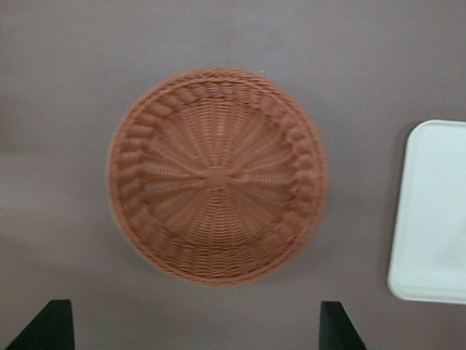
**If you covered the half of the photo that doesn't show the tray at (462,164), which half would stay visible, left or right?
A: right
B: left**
A

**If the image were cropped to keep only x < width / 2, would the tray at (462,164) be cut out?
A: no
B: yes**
B

